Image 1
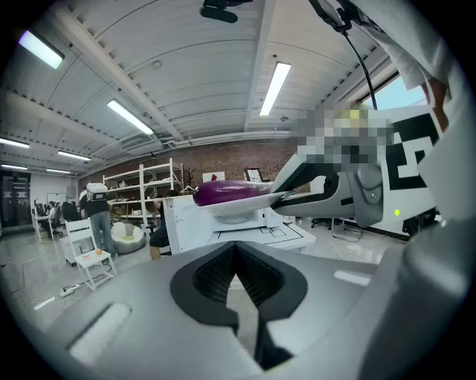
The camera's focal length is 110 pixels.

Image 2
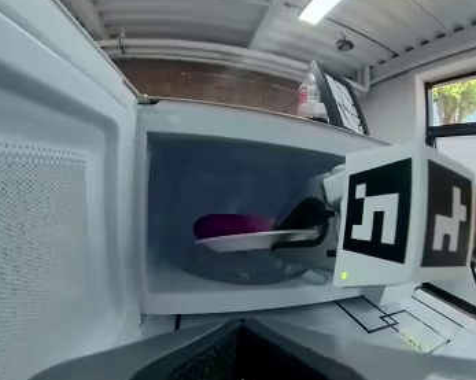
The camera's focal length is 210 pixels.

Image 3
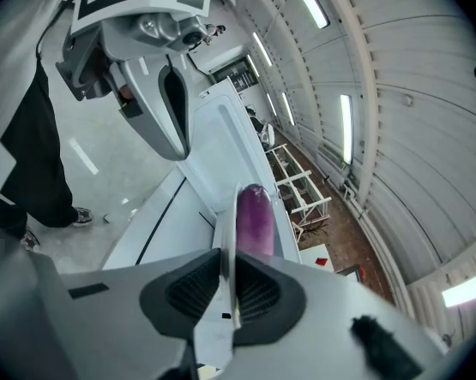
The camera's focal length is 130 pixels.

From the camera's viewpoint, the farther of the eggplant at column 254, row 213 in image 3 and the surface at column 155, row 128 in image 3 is the eggplant at column 254, row 213 in image 3.
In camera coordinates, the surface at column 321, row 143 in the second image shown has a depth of 0.24 m.
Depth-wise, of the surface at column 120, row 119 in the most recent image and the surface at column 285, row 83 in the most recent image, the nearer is the surface at column 120, row 119 in the most recent image.
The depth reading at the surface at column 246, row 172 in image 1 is 0.74 m.
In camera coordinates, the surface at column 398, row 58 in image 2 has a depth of 2.26 m.
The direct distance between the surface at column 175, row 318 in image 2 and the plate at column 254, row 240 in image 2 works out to 0.14 m.
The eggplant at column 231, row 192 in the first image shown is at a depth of 0.16 m.
